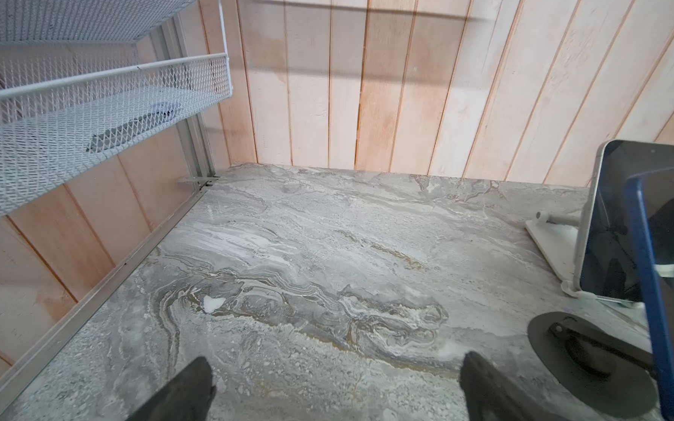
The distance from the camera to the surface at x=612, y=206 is 0.252 meters.
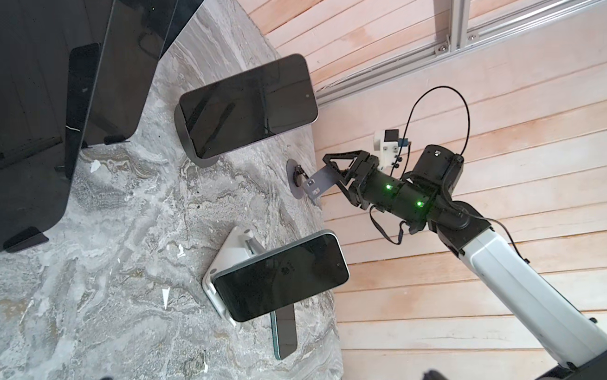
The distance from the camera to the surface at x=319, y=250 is 0.340 meters.
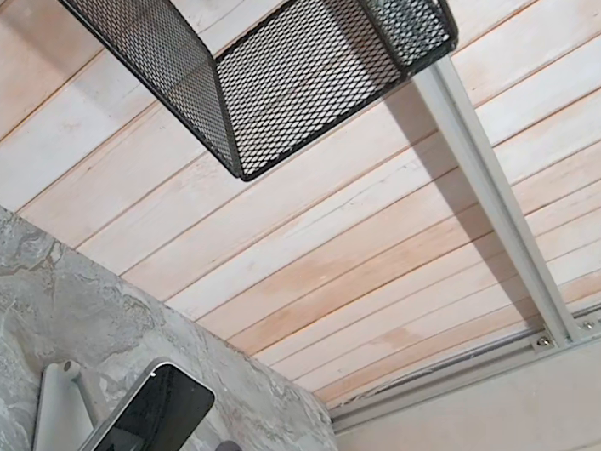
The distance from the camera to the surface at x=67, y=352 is 0.494 meters.
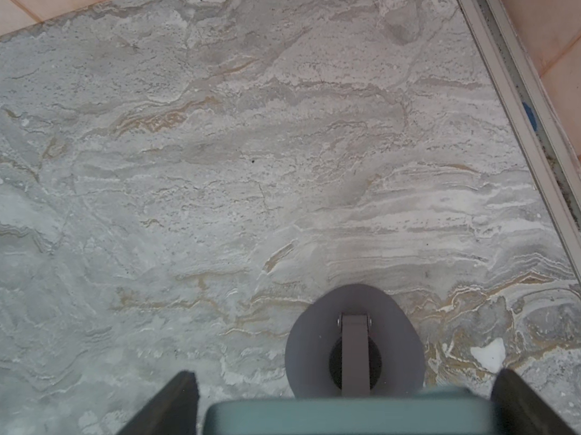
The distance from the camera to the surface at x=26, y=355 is 0.268 meters.
